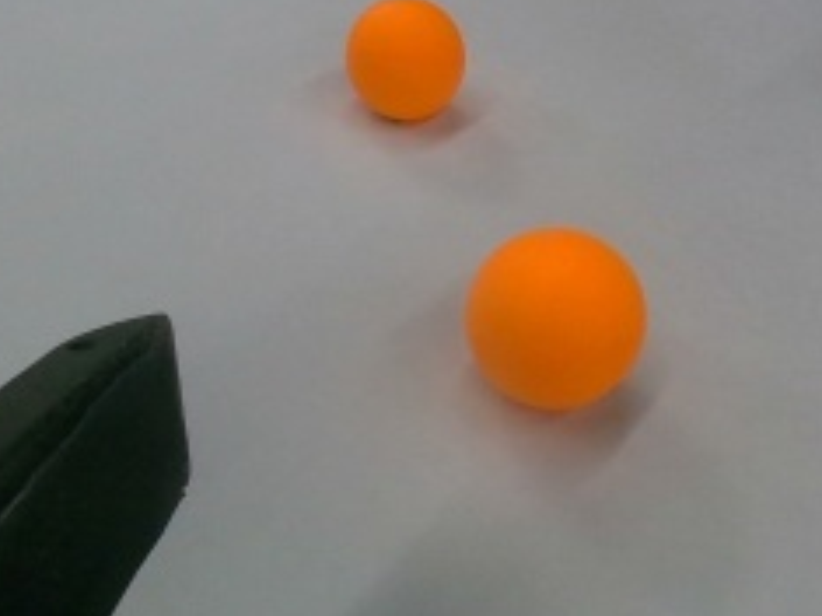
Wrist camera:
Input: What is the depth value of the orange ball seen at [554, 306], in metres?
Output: 0.153
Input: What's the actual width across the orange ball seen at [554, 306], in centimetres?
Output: 3.8
